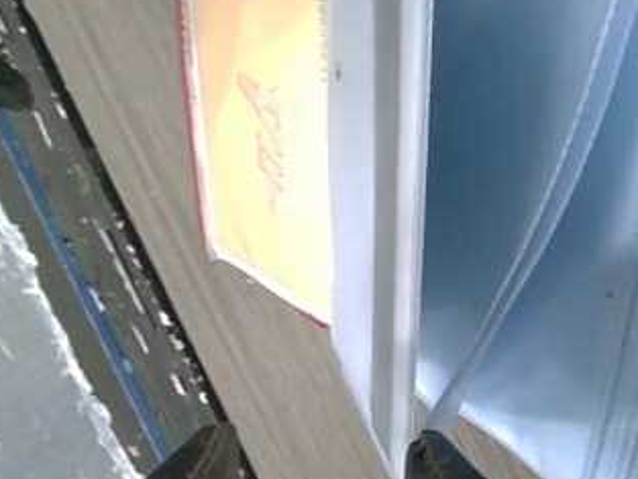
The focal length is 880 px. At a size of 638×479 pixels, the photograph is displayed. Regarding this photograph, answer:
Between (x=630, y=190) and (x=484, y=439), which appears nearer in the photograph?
(x=630, y=190)

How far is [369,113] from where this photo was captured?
0.141 m

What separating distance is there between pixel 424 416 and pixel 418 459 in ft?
0.097

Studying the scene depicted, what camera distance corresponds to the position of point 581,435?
5.91 inches

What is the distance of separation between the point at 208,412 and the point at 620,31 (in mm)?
221

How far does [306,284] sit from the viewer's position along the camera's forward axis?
0.211 metres

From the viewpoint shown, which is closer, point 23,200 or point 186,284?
point 186,284

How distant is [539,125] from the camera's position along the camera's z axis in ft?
0.448

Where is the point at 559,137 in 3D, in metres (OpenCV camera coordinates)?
(0.036, -0.015, 0.134)

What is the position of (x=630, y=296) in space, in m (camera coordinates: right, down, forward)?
(0.047, 0.009, 0.133)

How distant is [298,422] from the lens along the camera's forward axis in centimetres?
25.9

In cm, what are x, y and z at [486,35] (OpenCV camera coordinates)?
(2.6, -3.1, 14.1)

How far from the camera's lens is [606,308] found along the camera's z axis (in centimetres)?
13.8

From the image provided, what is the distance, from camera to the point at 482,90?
0.472 feet

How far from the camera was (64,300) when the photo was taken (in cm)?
38.2

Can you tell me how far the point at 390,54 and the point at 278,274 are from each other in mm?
96

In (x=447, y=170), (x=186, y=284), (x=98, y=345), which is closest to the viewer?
(x=447, y=170)

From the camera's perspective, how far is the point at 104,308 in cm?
35.5

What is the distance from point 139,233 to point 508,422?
0.174 metres

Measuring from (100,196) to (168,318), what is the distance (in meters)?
0.051

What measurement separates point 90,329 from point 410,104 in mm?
269

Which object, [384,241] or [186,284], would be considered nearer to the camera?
[384,241]

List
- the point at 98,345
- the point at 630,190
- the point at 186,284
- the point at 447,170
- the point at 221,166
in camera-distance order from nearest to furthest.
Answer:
the point at 630,190 < the point at 447,170 < the point at 221,166 < the point at 186,284 < the point at 98,345
